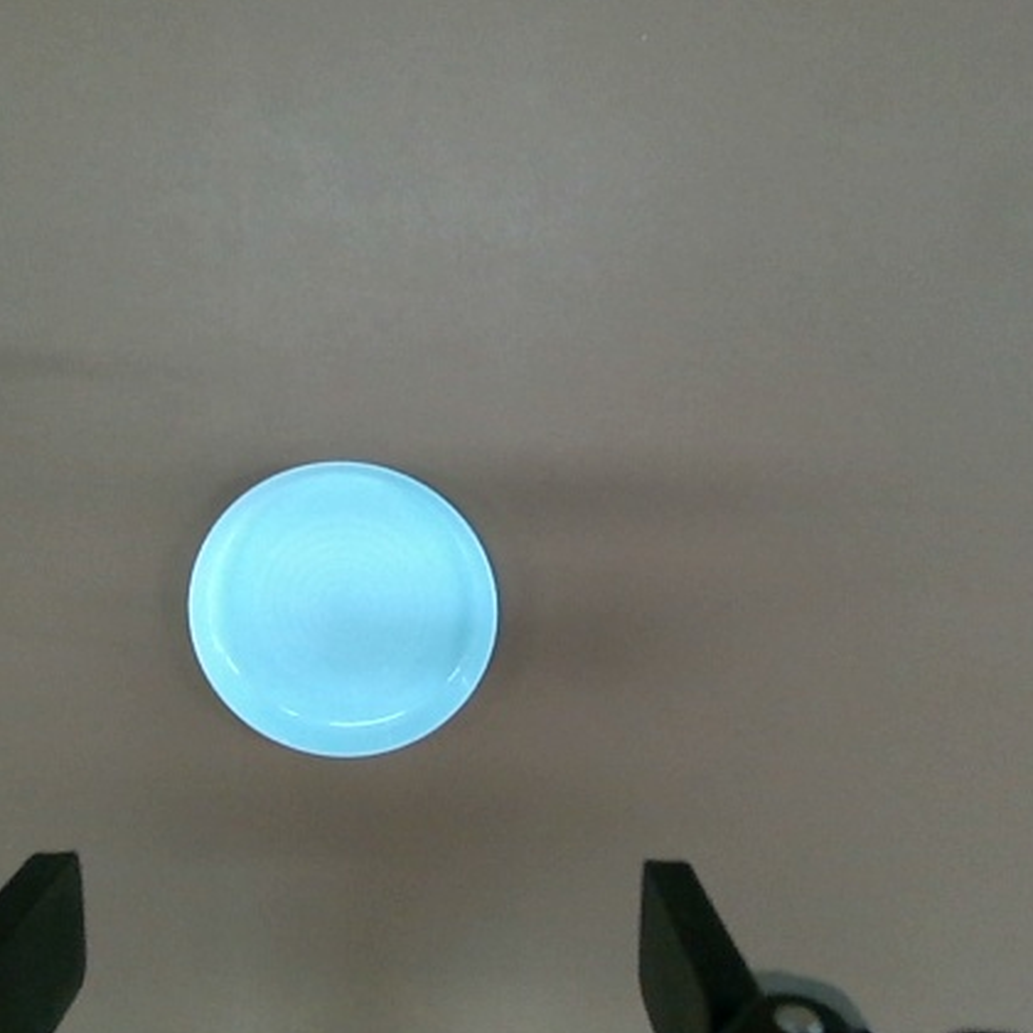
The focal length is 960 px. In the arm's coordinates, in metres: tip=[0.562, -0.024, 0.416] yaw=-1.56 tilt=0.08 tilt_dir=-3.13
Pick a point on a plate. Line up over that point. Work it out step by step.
Plate: at (343, 596)
Where the gripper would land: (408, 504)
Offset right in the picture ≈ -0.042 m
Offset up in the picture ≈ -0.057 m
Picture right, in the arm's axes = (cos(yaw), sin(yaw)) = (cos(-1.56), sin(-1.56)) = (0.011, -1.000)
Picture up, in the arm's axes = (-sin(yaw), cos(yaw)) = (1.000, 0.011)
Move = offset right × picture right + offset up × picture up = -0.042 × (0.011, -1.000) + (-0.057) × (1.000, 0.011) = (-0.057, 0.041) m
Goal = tip + move = (0.562, -0.024) + (-0.057, 0.041) = (0.505, 0.017) m
Length of the move = √((-0.057)² + 0.041²) = 0.070 m
Lined up to begin with (within 0.02 m)? 0.070 ≥ 0.02, so no
